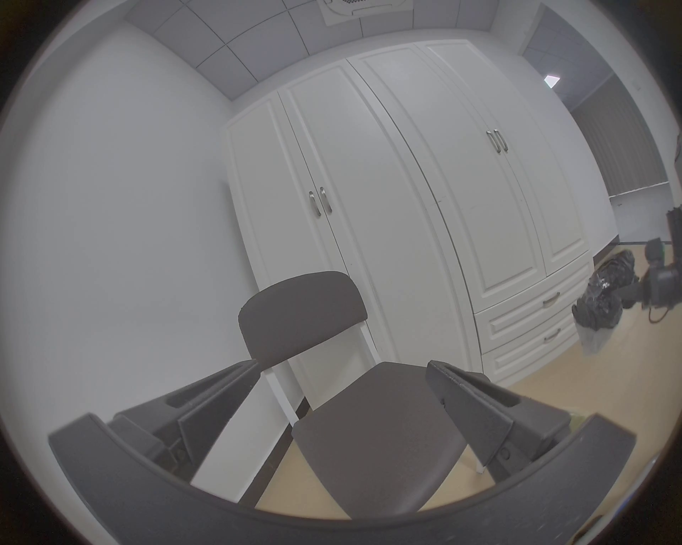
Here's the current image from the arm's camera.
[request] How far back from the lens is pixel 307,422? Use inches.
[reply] 15.3 inches
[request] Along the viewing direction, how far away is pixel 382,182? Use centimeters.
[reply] 63.2 centimeters
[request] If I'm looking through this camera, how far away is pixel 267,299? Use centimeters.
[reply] 47.2 centimeters
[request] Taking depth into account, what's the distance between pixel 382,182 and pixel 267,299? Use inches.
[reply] 22.0 inches
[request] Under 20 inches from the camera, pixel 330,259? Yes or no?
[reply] no
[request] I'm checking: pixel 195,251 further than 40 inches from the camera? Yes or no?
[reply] no
